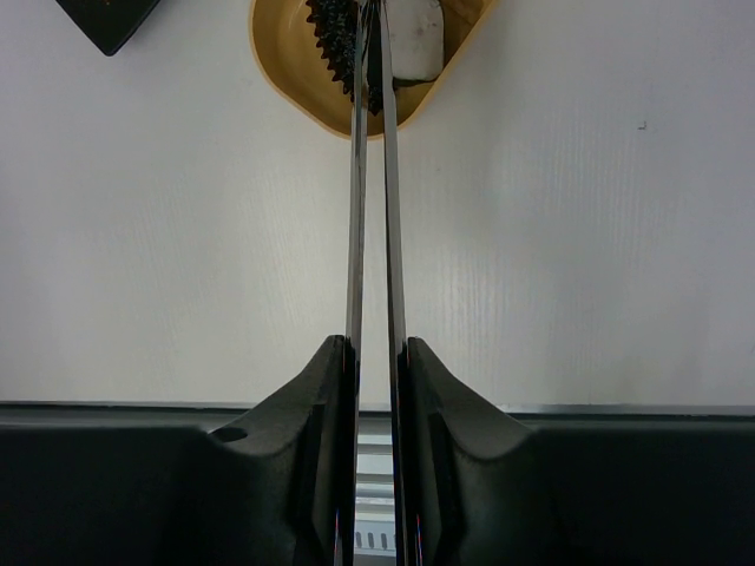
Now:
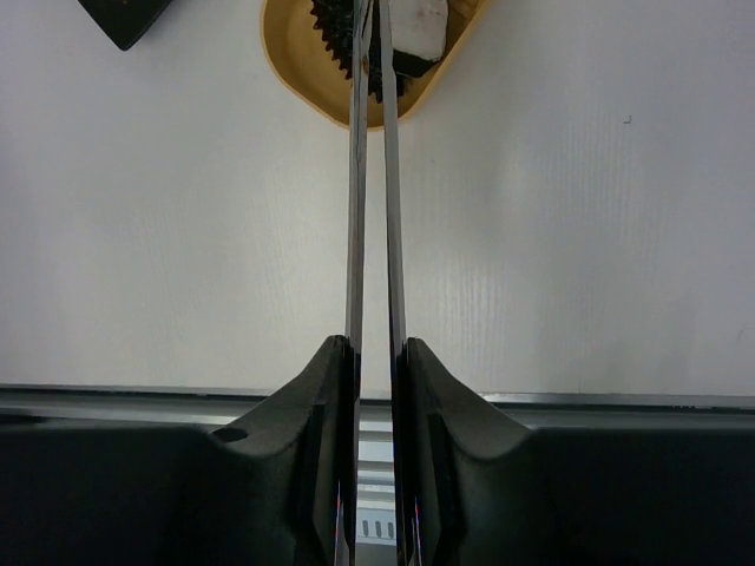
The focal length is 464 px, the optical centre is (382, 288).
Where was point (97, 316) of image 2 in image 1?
[89, 331]
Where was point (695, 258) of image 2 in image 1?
[708, 266]
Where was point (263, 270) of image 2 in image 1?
[261, 282]
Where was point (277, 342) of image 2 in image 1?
[277, 355]
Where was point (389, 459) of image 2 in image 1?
[389, 469]
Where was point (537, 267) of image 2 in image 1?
[545, 276]
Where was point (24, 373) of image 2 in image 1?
[15, 389]
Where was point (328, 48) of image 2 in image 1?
[324, 57]
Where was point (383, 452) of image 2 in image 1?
[384, 465]
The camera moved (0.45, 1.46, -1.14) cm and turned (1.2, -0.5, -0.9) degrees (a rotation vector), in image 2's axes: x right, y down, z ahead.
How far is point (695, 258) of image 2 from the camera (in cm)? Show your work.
Same point in image 1: (708, 266)
Lens distortion: small
Without the rotation = (708, 266) rotated by (-1.2, 0.5, 0.9) degrees = (714, 281)
Parallax in y = 281 - 258 = 23 px
Pixels from centre = 281 - 288 = -7 px
Depth = (focal length · move down - pixels from centre · move ahead) / parallax = (464 · 1.46 - (-7) · (-1.14)) / 23 = (677.44 - 7.98) / 23 = 669.46 / 23 = 29.1 cm
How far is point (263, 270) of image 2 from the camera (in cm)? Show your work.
Same point in image 1: (261, 282)
Lens distortion: small
Without the rotation = (261, 282) rotated by (-1.2, 0.5, 0.9) degrees = (265, 290)
Parallax in y = 290 - 270 = 20 px
Pixels from centre = 290 - 288 = 2 px
Depth = (focal length · move down - pixels from centre · move ahead) / parallax = (464 · 1.46 - 2 · (-1.14)) / 20 = (677.44 - (-2.28)) / 20 = 679.72 / 20 = 34.0 cm
